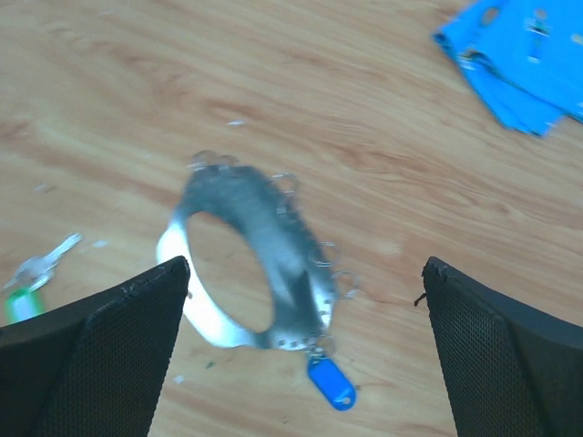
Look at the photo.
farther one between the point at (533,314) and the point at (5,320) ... The point at (5,320)
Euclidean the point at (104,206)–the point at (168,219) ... 2.1 inches
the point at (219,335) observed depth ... 12.4 inches
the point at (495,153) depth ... 14.3 inches
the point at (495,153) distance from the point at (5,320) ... 17.3 inches
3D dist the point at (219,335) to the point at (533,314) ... 10.4 inches
